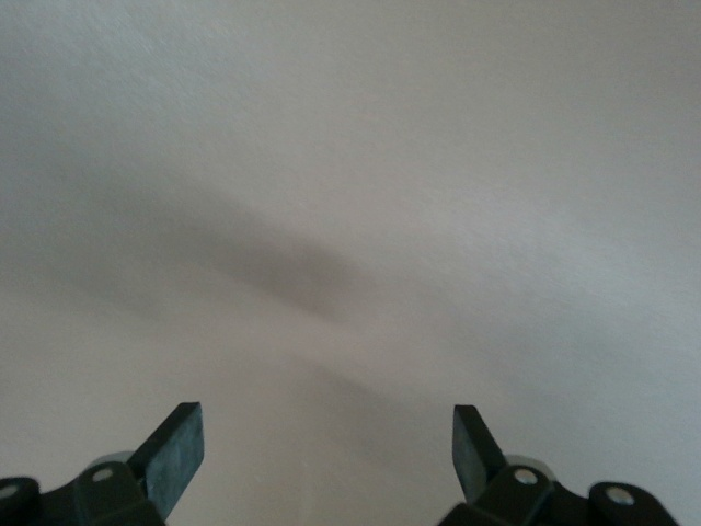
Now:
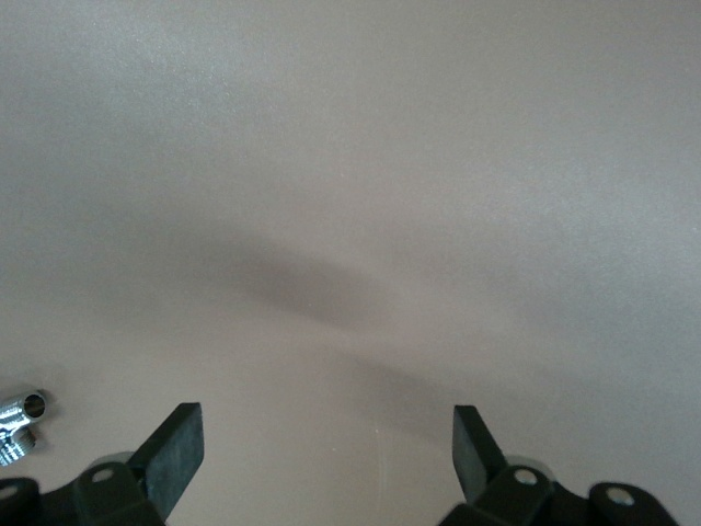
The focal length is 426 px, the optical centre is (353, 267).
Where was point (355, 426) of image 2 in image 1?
[283, 459]
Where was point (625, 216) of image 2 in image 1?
[566, 283]
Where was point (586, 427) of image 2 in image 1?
hidden
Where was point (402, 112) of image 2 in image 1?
[370, 153]
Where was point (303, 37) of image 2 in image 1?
[280, 62]
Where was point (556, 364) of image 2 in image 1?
[487, 415]
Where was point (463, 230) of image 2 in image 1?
[415, 277]
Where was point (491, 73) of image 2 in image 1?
[461, 130]
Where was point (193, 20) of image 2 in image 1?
[164, 22]
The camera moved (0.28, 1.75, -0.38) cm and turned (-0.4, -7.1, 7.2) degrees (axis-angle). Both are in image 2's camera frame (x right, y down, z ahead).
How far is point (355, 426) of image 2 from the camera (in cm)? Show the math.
In image 1: (283, 459)
Lens distortion: small
With the camera's turn undone = (283, 459) rotated by (0.4, 7.1, -7.2) degrees = (360, 458)
Parallax in y = 458 - 426 = 32 px
Pixels from centre = 458 - 267 = 191 px
Depth = (focal length × move down - pixels from centre × move ahead) / parallax = (426 × 1.75 - 191 × (-0.38)) / 32 = (745.5 - (-72.58)) / 32 = 818.08 / 32 = 25.6 cm
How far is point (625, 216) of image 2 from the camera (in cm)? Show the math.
In image 1: (566, 283)
Lens distortion: small
With the camera's turn undone = (566, 283) rotated by (0.4, 7.1, -7.2) degrees = (637, 249)
Parallax in y = 249 - 216 = 33 px
Pixels from centre = 249 - 267 = -18 px
Depth = (focal length × move down - pixels from centre × move ahead) / parallax = (426 × 1.75 - (-18) × (-0.38)) / 33 = (745.5 - 6.84) / 33 = 738.66 / 33 = 22.4 cm
